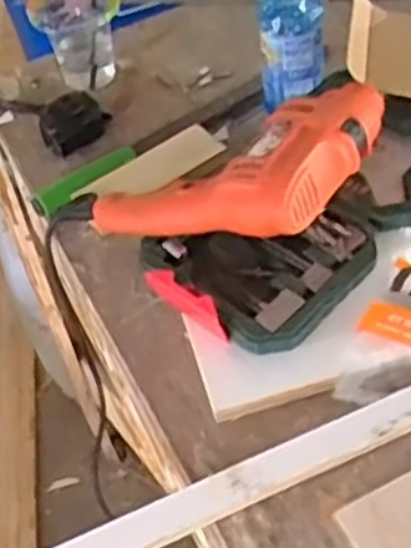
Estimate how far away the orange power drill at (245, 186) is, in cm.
73.6
